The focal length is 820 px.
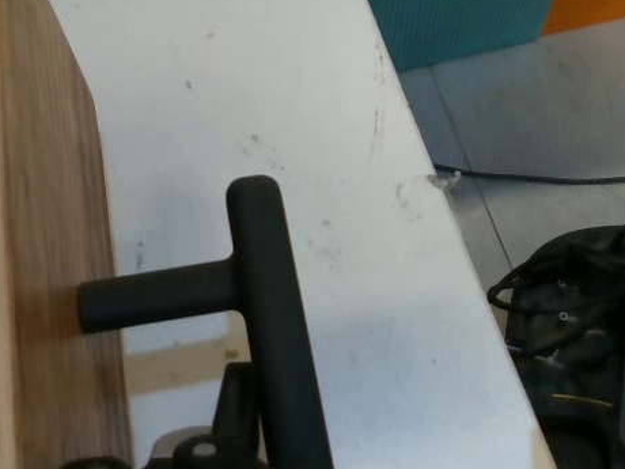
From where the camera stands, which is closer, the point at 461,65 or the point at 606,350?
the point at 606,350

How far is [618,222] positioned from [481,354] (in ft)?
2.36

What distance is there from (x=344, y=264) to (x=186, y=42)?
0.11 m

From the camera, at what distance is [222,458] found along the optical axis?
126 mm

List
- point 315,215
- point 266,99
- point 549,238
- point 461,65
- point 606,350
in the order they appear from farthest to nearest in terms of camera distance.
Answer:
point 461,65 > point 549,238 > point 606,350 > point 266,99 > point 315,215

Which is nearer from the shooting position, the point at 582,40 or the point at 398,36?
the point at 398,36

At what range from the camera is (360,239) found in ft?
0.93

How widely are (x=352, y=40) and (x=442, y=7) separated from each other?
0.61 metres

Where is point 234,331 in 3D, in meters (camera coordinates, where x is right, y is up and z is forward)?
(-0.026, -0.032, 0.271)

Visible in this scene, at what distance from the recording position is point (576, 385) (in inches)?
27.46

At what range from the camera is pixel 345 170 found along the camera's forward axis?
29.5 centimetres

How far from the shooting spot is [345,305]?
0.900ft

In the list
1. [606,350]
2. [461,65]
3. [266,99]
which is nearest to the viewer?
[266,99]

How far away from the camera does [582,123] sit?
978 millimetres

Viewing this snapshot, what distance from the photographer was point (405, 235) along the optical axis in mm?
284

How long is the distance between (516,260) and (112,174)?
68.2 centimetres

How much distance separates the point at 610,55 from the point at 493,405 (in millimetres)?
856

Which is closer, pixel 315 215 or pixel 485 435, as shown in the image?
pixel 485 435

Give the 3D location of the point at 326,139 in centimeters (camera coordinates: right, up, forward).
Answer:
(0.5, 3.5, 30.1)

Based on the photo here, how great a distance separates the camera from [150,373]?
266mm

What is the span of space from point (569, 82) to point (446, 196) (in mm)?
773

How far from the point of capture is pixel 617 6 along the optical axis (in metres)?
1.00

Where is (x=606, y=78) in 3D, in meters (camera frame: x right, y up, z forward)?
(0.350, 0.187, 1.001)
